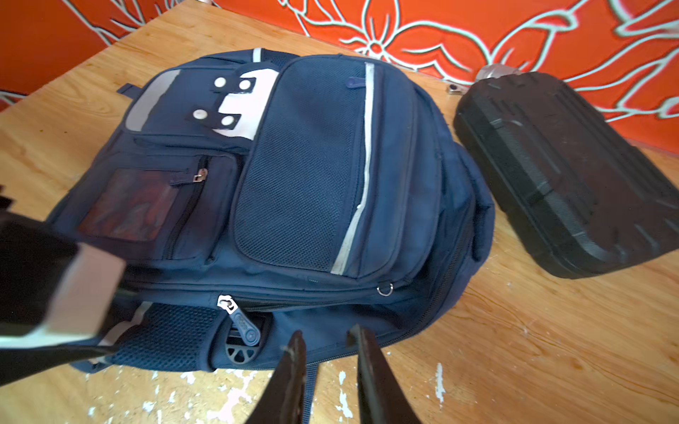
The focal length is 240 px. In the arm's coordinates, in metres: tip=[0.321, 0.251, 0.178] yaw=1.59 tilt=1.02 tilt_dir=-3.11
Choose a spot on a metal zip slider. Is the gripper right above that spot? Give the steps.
Metal zip slider: at (248, 330)
Where the gripper would land: (332, 350)
Error right in the image ≈ -0.066 m
Error up in the image ≈ 0.013 m
Image right, in the arm's axes = (cos(yaw), sin(yaw)) = (cos(1.59), sin(1.59)) = (-0.019, 1.000)
Image up, in the arm's axes = (-sin(yaw), cos(yaw)) = (-1.000, -0.019)
Move = error right · image right + error up · image up = -0.066 · (-0.019, 1.000) + 0.013 · (-1.000, -0.019) = (-0.012, -0.066) m
Goal = tip + move = (0.321, 0.251) + (-0.012, -0.066) = (0.309, 0.185) m
Length of the move = √((-0.012)² + (-0.066)²) = 0.067 m
Lined up (within 0.02 m)? 0.067 ≥ 0.02, so no
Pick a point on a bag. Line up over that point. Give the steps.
Bag: at (286, 196)
Where the gripper would land: (332, 350)
Error right in the image ≈ -0.041 m
Error up in the image ≈ 0.115 m
Image right, in the arm's axes = (cos(yaw), sin(yaw)) = (cos(1.59), sin(1.59)) = (-0.019, 1.000)
Image up, in the arm's axes = (-sin(yaw), cos(yaw)) = (-1.000, -0.019)
Move = error right · image right + error up · image up = -0.041 · (-0.019, 1.000) + 0.115 · (-1.000, -0.019) = (-0.114, -0.043) m
Goal = tip + move = (0.321, 0.251) + (-0.114, -0.043) = (0.207, 0.208) m
Length of the move = √((-0.114)² + (-0.043)²) = 0.122 m
Lined up before moving (within 0.02 m)? 0.122 ≥ 0.02, so no
